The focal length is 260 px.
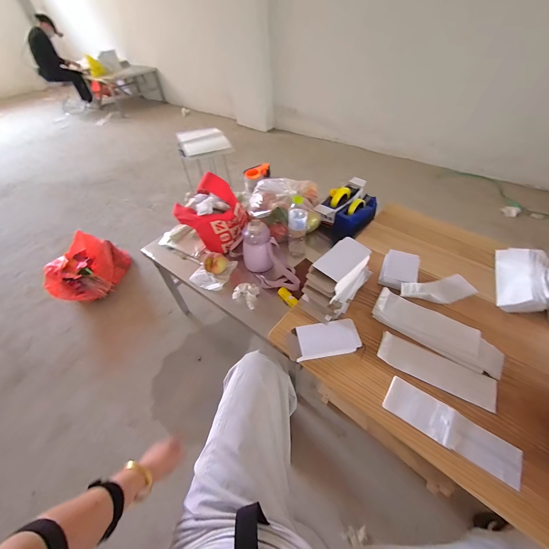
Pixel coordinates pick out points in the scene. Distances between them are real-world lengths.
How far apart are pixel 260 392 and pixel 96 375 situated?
3.296 ft

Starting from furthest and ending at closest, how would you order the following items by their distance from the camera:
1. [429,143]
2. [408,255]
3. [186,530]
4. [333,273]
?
[429,143], [408,255], [333,273], [186,530]

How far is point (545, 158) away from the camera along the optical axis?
6.214ft

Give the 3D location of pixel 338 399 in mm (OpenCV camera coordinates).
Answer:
(251, 487, 1001)

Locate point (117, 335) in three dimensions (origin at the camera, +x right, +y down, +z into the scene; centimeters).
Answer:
(-77.7, 30.0, 127.1)

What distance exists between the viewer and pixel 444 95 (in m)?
2.07

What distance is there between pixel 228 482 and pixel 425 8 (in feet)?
9.46

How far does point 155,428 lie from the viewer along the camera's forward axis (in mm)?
1059

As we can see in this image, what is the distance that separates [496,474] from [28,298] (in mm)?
2338

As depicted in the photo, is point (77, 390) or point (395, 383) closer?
point (395, 383)

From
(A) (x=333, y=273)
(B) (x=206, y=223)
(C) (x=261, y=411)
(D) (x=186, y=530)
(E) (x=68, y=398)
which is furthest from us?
(E) (x=68, y=398)

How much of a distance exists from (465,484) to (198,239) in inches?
41.70

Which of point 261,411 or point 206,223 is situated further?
point 206,223

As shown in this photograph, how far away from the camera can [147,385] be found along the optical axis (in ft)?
3.77

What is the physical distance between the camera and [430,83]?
6.809ft

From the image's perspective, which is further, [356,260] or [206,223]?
[206,223]

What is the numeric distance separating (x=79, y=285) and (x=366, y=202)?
66.76 inches

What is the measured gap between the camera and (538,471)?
1.543 ft

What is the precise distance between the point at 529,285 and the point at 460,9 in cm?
221.3

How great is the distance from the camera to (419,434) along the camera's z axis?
20.99 inches

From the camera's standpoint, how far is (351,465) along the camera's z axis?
0.92 m

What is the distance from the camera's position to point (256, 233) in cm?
82.8

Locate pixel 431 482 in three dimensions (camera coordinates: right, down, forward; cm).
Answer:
(50.5, 66.5, 82.4)
